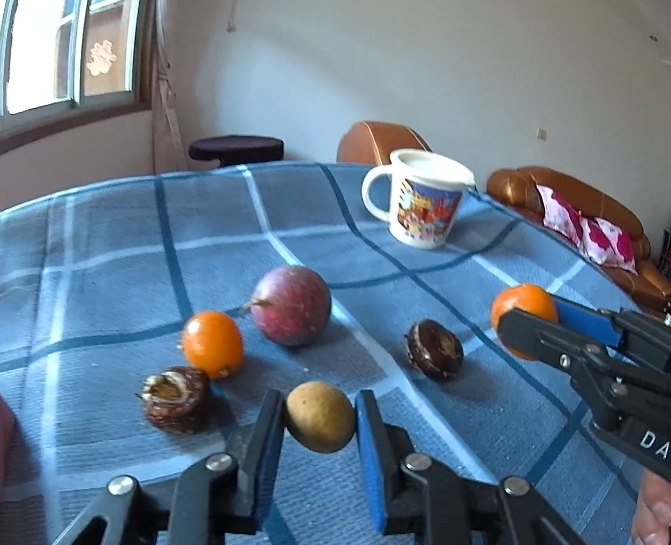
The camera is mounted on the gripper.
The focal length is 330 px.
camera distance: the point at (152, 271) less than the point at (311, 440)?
No.

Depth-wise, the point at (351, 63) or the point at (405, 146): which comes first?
Of the point at (405, 146) and the point at (351, 63), the one nearer the lens is the point at (405, 146).

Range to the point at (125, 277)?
Measured from the camera, the point at (125, 277) is 23.6 cm away.

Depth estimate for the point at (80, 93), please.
Along the camera's viewing axis, the point at (80, 93) is 110.0 cm out.

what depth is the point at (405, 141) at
The distance from the camera to the point at (405, 141) is 128.0 cm.

